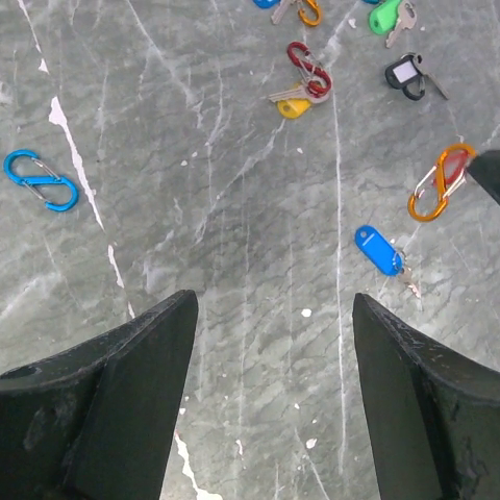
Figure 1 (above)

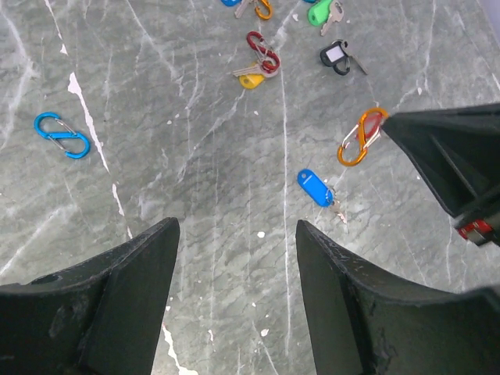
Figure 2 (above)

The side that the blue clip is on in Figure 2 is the left.
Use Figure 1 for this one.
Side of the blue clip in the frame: left.
